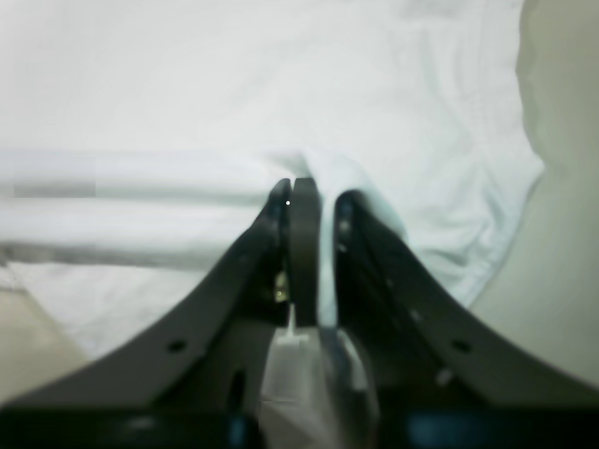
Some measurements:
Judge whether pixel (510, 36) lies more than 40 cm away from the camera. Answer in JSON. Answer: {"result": false}
